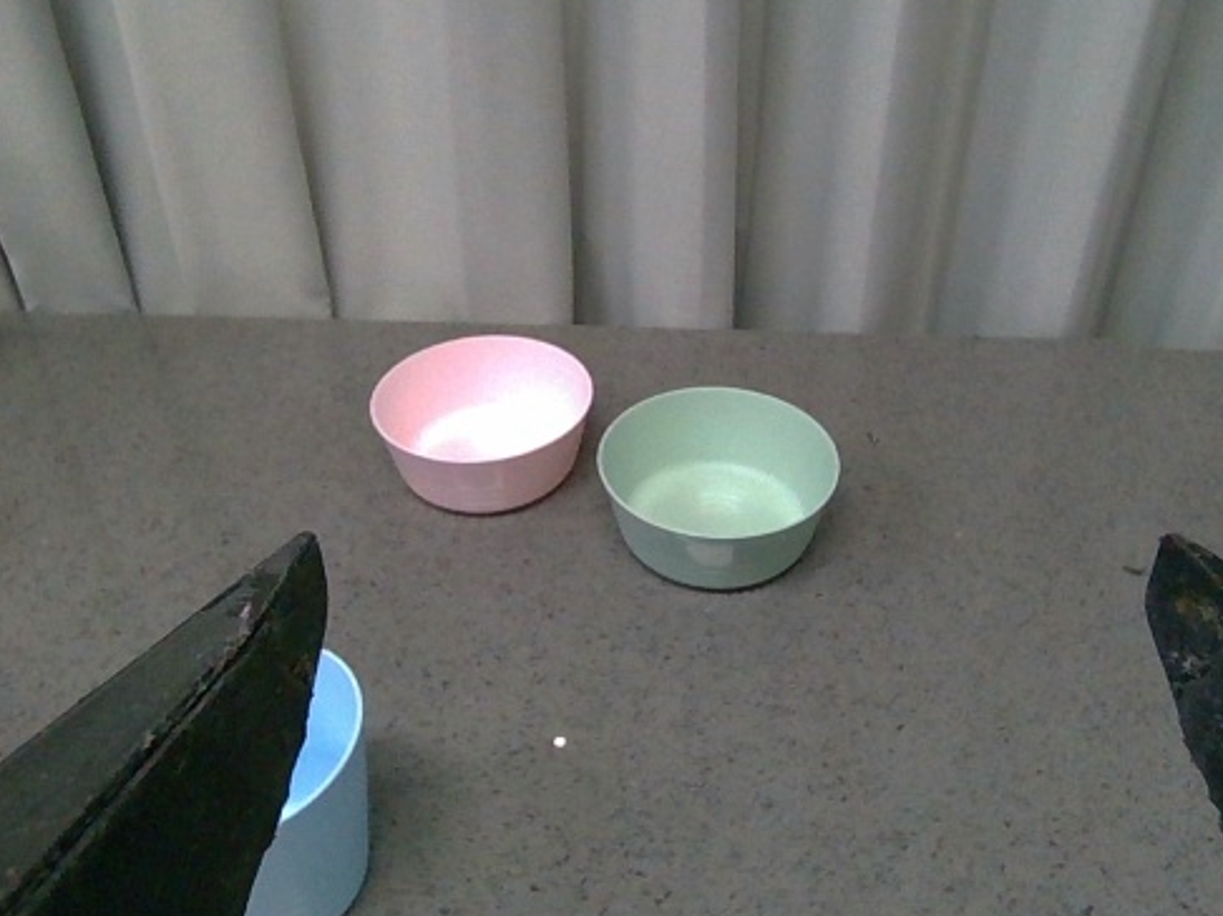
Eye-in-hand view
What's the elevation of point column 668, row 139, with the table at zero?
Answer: 5 inches.
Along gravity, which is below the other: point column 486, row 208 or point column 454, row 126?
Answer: Point column 486, row 208.
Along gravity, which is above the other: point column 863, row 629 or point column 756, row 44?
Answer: Point column 756, row 44.
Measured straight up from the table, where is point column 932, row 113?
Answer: 6 inches.
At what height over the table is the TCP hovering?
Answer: 11 inches.
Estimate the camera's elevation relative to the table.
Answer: 14 inches.
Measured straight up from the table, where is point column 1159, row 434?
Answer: 0 inches.
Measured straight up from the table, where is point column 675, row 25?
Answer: 8 inches.
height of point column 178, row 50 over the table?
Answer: 8 inches.
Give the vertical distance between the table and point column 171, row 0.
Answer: 9 inches.
